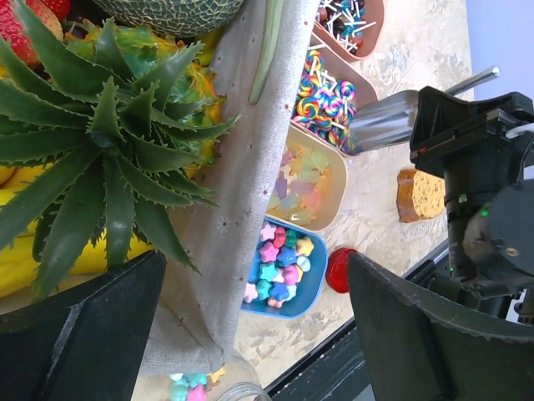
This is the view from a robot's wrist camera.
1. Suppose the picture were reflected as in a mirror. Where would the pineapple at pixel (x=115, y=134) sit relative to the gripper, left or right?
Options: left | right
right
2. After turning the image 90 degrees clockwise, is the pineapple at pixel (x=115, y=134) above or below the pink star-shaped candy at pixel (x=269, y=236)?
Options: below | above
above
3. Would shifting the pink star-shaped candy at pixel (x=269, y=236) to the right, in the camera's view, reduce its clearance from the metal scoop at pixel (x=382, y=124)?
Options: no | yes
yes
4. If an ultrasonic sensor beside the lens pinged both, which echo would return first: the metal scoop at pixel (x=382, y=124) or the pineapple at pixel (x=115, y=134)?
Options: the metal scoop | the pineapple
the pineapple
